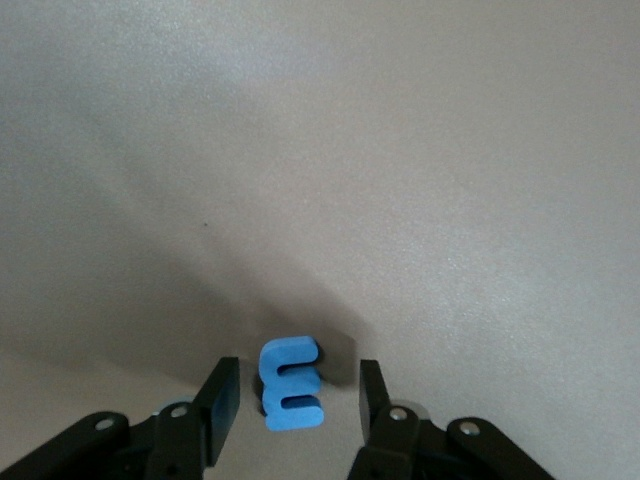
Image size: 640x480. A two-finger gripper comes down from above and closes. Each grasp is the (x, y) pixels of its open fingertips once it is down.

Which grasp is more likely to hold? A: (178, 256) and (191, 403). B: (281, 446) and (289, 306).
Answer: B

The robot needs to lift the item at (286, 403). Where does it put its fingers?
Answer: [[235, 384], [345, 373]]

